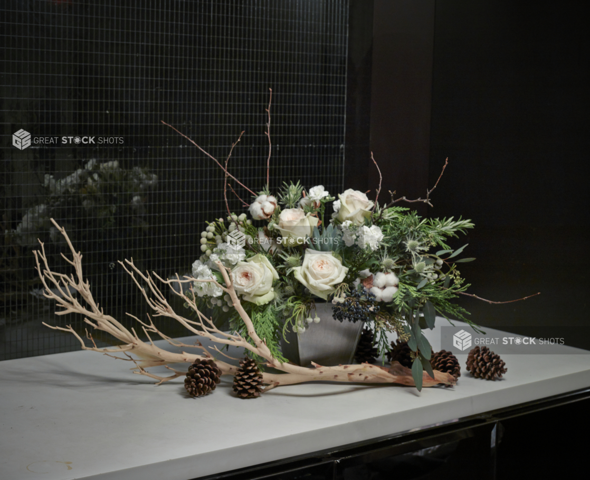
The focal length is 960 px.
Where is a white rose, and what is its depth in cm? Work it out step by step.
Pixel: (320, 273)
Edges: (295, 266), (343, 280)
Size in pixels = √((343 − 295)² + (280 − 266)²) = 50 px
True size ≈ 7.8 cm
Distance = focal length × true size ÷ size in pixels = 960 × 7.8 ÷ 50 = 149.8 cm
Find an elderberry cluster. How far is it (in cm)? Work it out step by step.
Pixel: (355, 307)
Edges: (332, 314), (374, 301)
Size in pixels = √((374 − 332)² + (314 − 301)²) = 44 px
True size ≈ 7.2 cm
Distance = focal length × true size ÷ size in pixels = 960 × 7.2 ÷ 44 = 157.1 cm
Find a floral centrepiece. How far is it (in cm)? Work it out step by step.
Pixel: (332, 264)
Edges: (202, 253), (462, 279)
Size in pixels = √((462 − 202)² + (279 − 253)²) = 261 px
True size ≈ 43.2 cm
Distance = focal length × true size ÷ size in pixels = 960 × 43.2 ÷ 261 = 158.9 cm
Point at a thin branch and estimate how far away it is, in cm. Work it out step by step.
Pixel: (269, 137)
Edges: (268, 185), (270, 88)
Size in pixels = √((270 − 268)² + (185 − 88)²) = 97 px
True size ≈ 17.9 cm
Distance = focal length × true size ÷ size in pixels = 960 × 17.9 ÷ 97 = 177.2 cm
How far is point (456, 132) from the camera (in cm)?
204.4
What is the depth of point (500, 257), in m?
2.025
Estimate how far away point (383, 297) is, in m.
1.542
